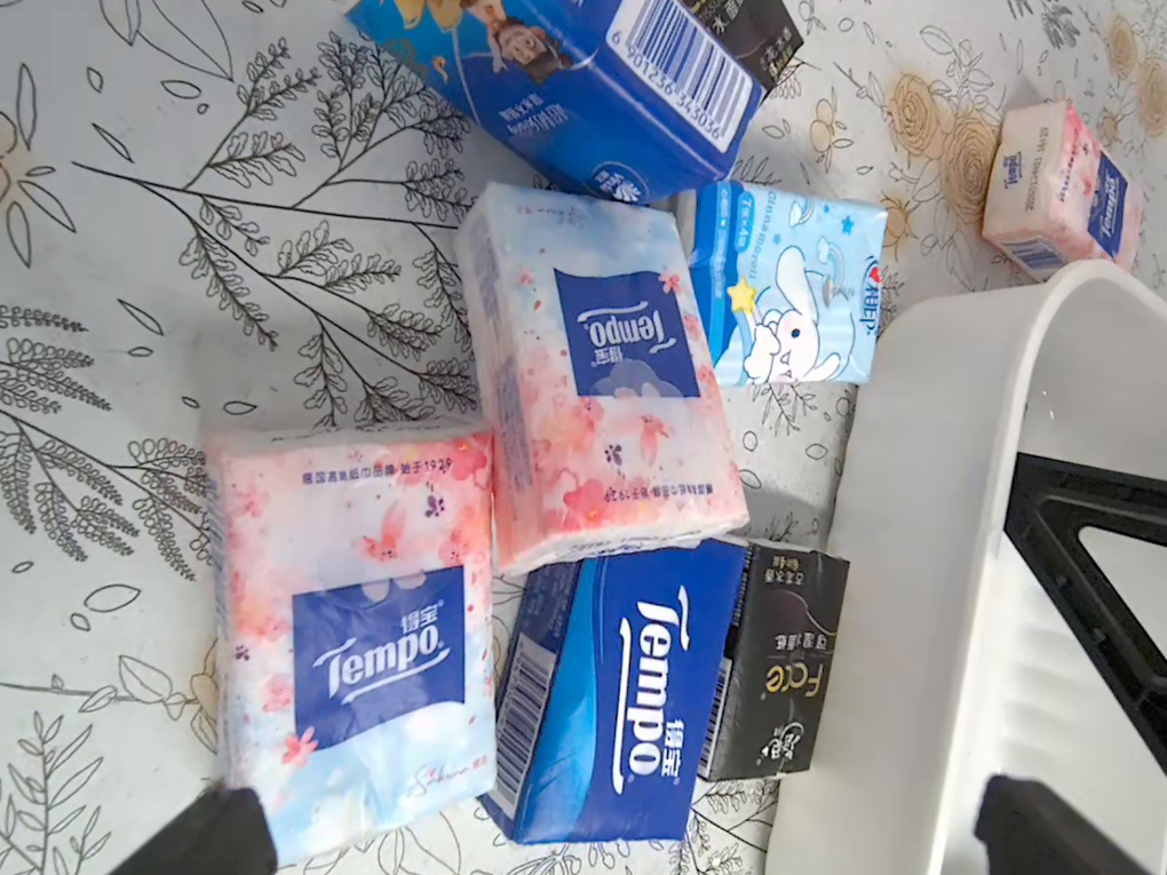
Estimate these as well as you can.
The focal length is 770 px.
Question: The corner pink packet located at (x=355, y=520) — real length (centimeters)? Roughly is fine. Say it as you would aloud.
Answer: Seven centimetres

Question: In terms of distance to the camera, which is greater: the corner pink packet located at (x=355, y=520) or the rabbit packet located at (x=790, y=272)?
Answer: The rabbit packet

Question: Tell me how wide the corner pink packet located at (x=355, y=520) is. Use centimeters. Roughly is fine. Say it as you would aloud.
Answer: Five centimetres

